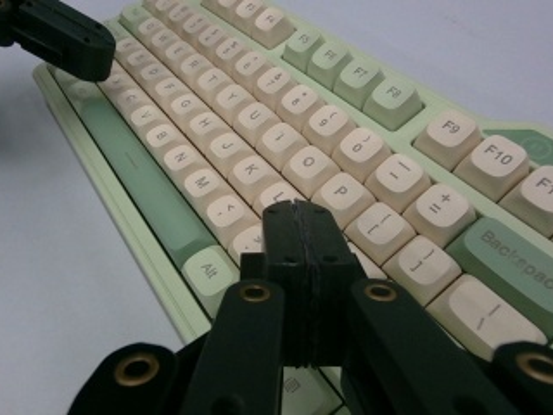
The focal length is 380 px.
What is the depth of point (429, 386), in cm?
4.7
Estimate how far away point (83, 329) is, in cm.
15.8
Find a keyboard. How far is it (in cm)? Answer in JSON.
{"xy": [244, 116], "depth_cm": 16.8}
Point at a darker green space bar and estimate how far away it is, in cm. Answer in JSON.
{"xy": [184, 234], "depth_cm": 14.3}
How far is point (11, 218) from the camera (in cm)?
20.3
